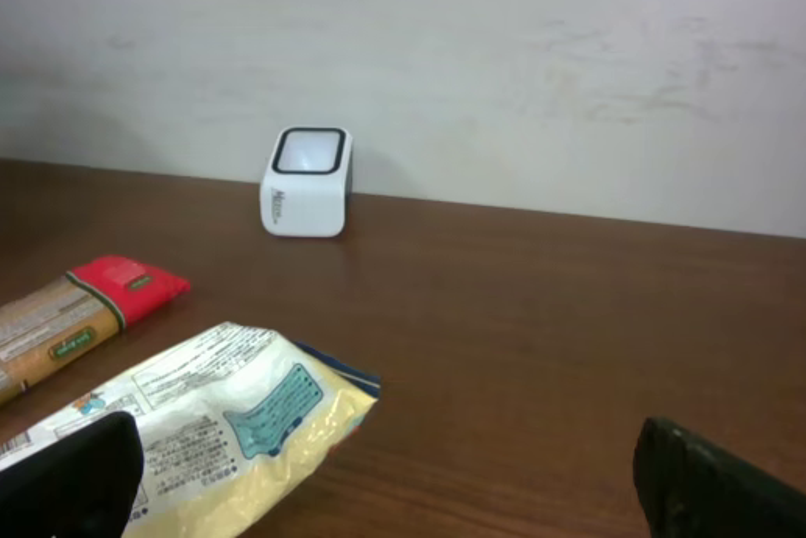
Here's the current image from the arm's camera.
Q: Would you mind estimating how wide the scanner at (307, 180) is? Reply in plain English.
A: The true width of the scanner at (307, 180) is 3.6 in.
